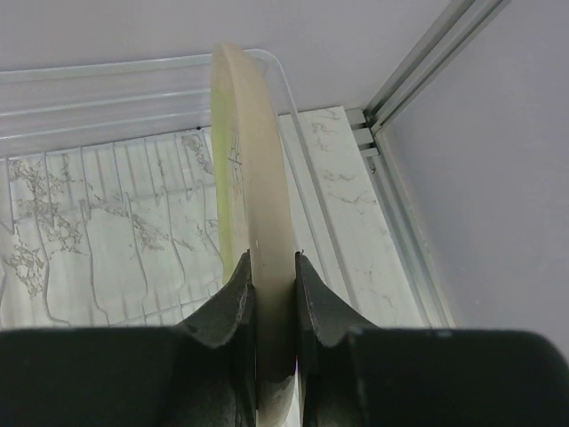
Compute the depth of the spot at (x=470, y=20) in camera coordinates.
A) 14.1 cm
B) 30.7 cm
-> B
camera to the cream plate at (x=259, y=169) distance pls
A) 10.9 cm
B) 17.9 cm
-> A
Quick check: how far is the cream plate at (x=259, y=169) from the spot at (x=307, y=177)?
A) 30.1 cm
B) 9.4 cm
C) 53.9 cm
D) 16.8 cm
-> A
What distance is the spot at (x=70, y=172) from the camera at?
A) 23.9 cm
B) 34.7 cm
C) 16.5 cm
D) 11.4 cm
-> B
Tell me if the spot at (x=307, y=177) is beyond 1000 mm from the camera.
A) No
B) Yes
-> A
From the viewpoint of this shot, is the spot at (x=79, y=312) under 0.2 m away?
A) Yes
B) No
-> B
